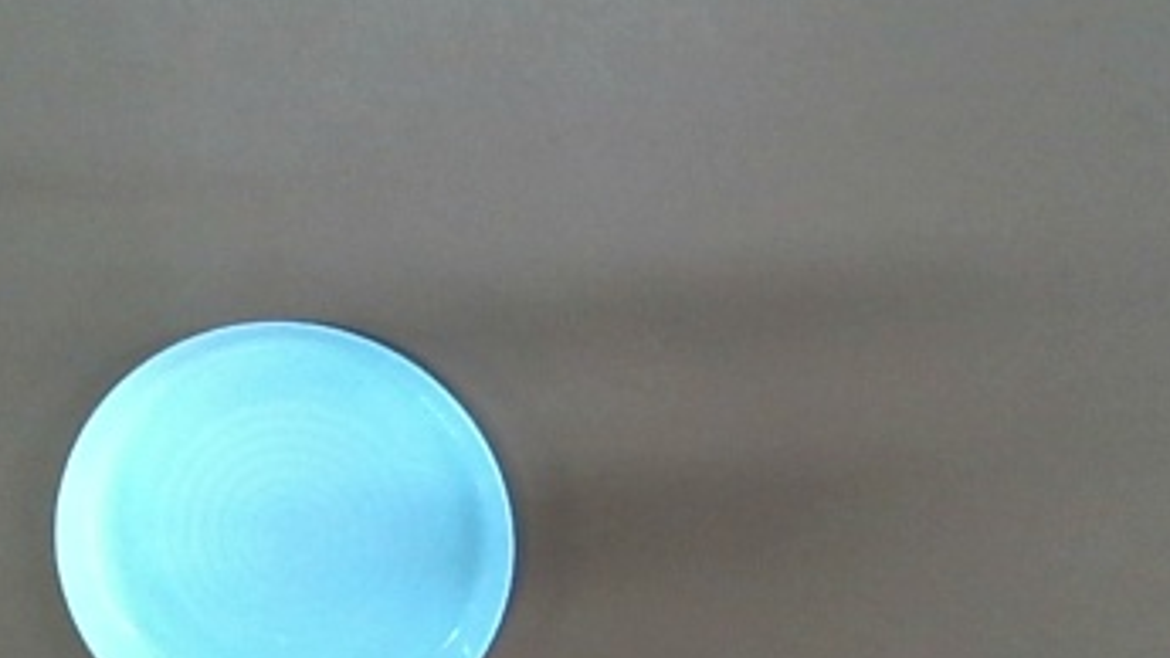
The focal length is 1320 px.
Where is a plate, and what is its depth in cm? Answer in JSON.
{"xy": [286, 537], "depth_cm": 54.7}
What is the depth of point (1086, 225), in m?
0.522
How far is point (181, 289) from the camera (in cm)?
53.1
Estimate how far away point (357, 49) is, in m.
0.512
